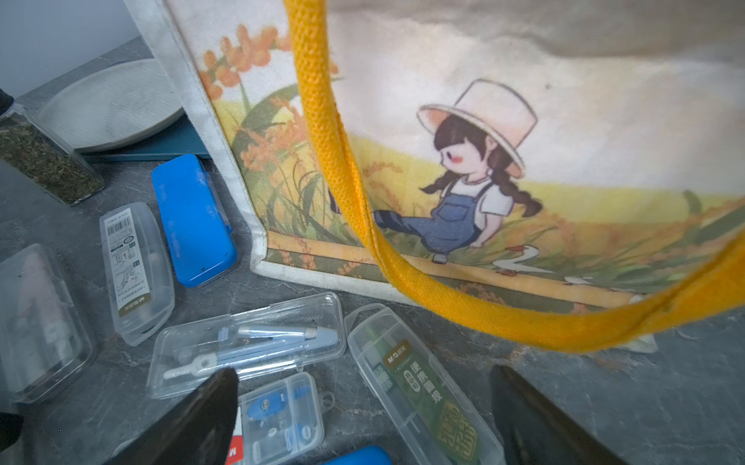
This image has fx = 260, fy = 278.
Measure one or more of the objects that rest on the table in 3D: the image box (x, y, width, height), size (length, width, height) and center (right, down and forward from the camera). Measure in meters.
1. clear plastic case: [99, 202, 76, 144]; [0.132, 0.049, 0.020]; [-0.208, 0.027, 0.229] m

